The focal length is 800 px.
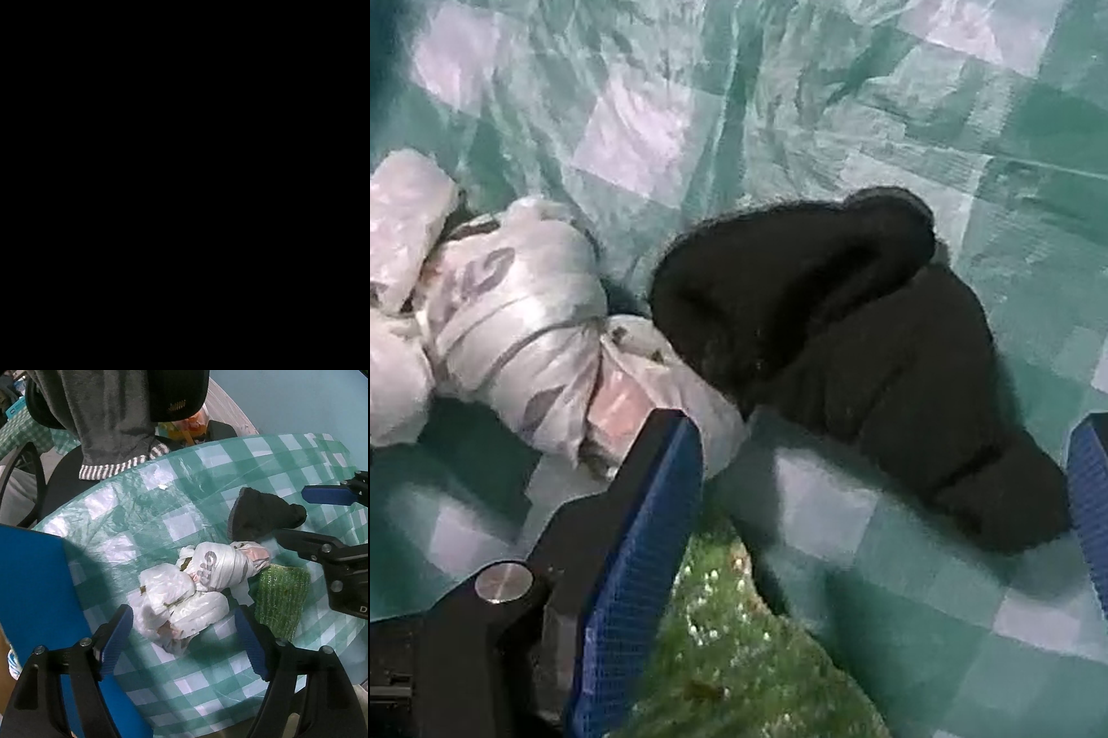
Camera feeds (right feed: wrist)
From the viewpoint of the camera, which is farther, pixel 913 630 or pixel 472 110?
pixel 472 110

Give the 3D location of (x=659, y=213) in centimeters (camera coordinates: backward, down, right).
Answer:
(-19.5, -3.8, -2.0)

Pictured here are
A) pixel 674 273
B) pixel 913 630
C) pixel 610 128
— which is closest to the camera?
pixel 674 273

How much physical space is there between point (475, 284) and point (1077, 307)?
131 millimetres

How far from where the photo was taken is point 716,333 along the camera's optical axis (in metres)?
0.16

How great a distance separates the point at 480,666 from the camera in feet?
0.24

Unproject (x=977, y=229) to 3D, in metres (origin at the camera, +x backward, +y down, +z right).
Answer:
(-0.173, -0.031, 0.053)

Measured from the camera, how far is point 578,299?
0.16m

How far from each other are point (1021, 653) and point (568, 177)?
0.16 metres

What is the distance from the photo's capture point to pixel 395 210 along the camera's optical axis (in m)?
0.18

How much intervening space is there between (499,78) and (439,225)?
0.06 m

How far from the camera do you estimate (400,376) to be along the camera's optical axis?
0.542ft

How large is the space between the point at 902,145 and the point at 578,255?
0.08 meters

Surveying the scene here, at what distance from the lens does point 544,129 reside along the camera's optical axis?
206 millimetres

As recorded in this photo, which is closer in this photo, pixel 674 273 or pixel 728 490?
pixel 674 273

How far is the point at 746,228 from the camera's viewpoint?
0.15 m

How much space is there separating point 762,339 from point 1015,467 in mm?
52

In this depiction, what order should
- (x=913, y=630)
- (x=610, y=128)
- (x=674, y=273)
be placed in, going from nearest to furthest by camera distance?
1. (x=674, y=273)
2. (x=913, y=630)
3. (x=610, y=128)

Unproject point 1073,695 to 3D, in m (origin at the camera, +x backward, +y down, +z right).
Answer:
(-0.165, 0.080, 0.074)

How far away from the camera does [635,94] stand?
198 mm

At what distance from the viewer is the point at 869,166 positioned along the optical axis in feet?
0.59

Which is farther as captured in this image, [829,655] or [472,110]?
[472,110]

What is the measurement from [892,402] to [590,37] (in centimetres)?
13.1
